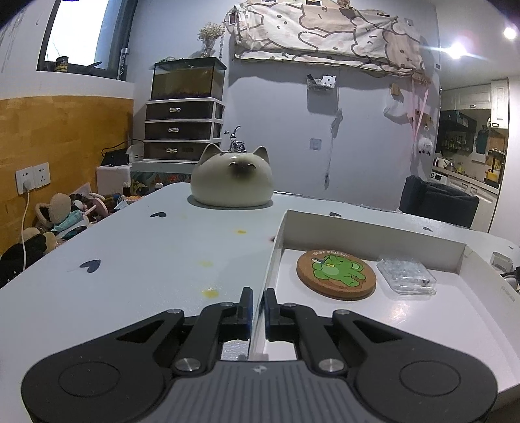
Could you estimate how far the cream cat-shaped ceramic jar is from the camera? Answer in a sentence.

I'd estimate 45.3 centimetres.

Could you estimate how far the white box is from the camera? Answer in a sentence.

I'd estimate 32.0 centimetres.

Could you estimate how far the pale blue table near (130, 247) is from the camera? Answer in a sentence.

I'd estimate 29.6 centimetres.

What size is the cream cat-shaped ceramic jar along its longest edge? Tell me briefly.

Best guess, 16.5 centimetres.

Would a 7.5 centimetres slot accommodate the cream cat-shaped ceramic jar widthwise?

no

